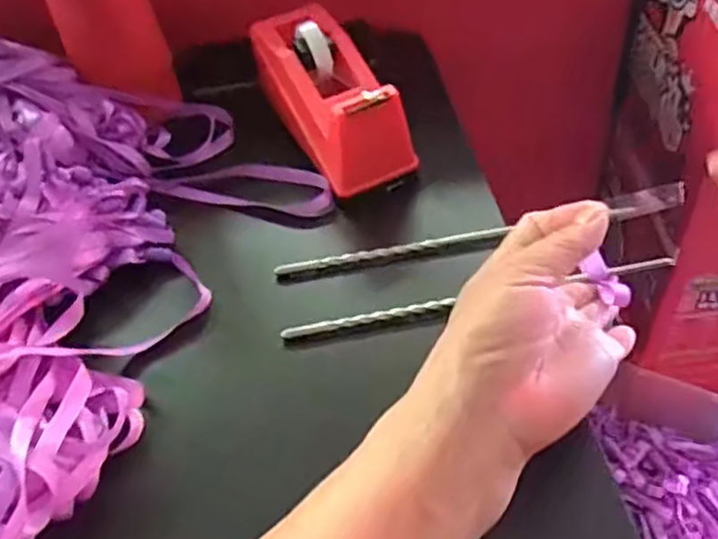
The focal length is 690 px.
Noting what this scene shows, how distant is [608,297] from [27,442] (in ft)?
0.991

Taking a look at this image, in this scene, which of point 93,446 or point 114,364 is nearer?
point 93,446

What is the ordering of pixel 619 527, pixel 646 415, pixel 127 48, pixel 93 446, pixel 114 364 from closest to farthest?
pixel 619 527 < pixel 93 446 < pixel 114 364 < pixel 127 48 < pixel 646 415

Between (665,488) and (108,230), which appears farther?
(665,488)

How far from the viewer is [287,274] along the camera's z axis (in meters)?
0.420

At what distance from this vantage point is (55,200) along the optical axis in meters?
0.434

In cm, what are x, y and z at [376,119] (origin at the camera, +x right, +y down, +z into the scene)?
(1.1, -9.6, 43.7)

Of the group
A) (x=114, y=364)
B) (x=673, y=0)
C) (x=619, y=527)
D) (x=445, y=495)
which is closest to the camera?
(x=445, y=495)

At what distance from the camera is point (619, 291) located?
37.3 centimetres

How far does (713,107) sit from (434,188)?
240 mm

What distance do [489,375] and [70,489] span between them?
0.199m

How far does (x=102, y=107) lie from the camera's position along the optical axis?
507mm

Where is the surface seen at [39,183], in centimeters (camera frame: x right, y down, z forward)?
(-20.2, -5.4, 43.6)

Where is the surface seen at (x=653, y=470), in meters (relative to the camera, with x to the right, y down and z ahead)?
(0.306, 0.208, 0.713)

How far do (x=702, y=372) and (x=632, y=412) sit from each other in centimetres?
9.1

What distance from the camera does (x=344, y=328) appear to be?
38.7 cm

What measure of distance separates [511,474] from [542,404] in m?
0.031

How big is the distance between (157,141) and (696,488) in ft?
2.033

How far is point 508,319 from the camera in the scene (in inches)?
11.06

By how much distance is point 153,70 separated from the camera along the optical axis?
54.9cm

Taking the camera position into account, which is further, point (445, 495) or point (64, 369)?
point (64, 369)

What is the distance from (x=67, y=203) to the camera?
43.9 centimetres

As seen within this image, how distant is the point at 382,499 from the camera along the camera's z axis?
0.257m
